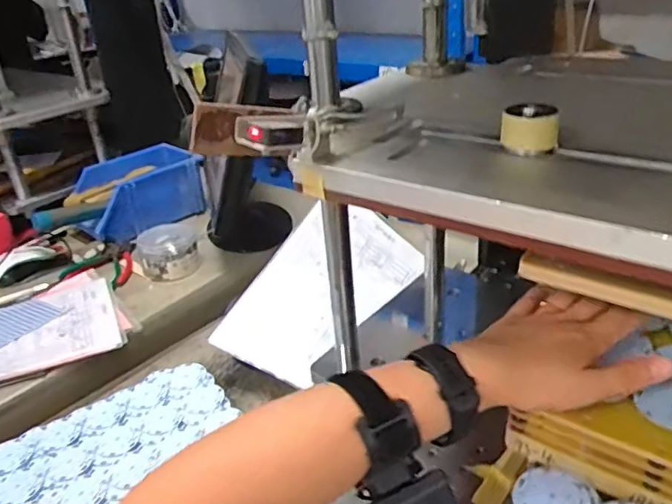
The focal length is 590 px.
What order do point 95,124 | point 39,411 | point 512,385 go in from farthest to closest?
1. point 95,124
2. point 39,411
3. point 512,385

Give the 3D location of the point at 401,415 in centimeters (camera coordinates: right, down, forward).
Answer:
(3.8, 9.6, 34.5)

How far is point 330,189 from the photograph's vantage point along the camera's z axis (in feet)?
1.307

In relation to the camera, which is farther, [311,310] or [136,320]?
[136,320]

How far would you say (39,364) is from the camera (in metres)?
0.762

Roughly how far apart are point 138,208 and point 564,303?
857 millimetres

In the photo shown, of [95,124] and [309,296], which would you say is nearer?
[309,296]

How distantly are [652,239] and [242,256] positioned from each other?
0.840 metres

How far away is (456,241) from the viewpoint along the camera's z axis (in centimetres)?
93.1

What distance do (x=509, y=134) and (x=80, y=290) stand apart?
2.515 ft

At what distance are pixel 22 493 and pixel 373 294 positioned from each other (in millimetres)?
425

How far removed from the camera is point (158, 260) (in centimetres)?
96.9

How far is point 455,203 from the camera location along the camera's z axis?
0.344m

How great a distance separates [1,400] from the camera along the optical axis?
71.4 cm

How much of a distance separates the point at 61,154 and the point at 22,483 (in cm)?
87.5

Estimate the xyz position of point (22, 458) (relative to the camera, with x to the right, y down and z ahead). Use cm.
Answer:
(-32.1, 21.1, 59.1)

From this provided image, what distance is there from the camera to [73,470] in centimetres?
58.0

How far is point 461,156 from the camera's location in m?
0.395

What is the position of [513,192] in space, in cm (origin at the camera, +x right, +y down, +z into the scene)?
(10.5, -3.5, 35.4)

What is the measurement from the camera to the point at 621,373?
15.09 inches

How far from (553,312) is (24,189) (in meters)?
1.056

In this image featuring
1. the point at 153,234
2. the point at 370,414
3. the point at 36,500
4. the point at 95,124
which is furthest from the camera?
the point at 95,124

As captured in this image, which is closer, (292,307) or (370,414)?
(370,414)
